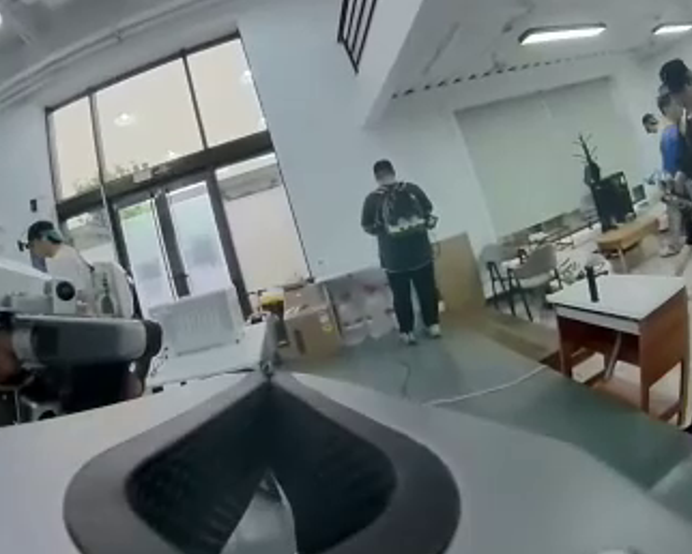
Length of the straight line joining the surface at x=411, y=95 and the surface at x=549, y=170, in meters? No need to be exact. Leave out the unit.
2.2

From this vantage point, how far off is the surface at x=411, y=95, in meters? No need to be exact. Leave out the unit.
3.7

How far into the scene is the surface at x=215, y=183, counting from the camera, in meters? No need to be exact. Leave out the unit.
3.7

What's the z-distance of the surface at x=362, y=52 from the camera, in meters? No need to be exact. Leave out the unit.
2.9

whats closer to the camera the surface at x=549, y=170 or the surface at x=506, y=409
surface at x=506, y=409

